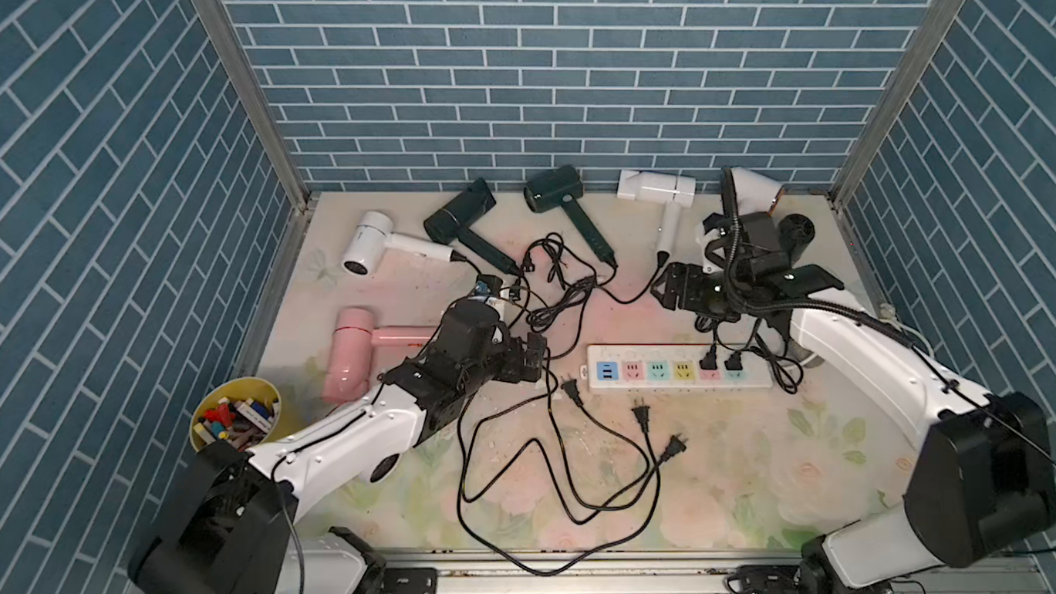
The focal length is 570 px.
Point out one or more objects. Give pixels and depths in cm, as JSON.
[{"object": "dark green slim hair dryer", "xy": [450, 224], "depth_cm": 111.8}]
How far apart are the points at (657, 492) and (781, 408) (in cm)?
25.8
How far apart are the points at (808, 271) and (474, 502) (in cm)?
56.4
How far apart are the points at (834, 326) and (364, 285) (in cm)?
82.1
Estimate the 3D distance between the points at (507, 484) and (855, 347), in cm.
54.2
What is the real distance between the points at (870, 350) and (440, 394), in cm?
43.6
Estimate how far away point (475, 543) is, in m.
0.797
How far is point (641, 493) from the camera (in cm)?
84.0
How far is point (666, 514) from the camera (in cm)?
82.5
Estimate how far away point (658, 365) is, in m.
0.946
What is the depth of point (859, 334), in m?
0.547
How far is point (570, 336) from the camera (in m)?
0.993
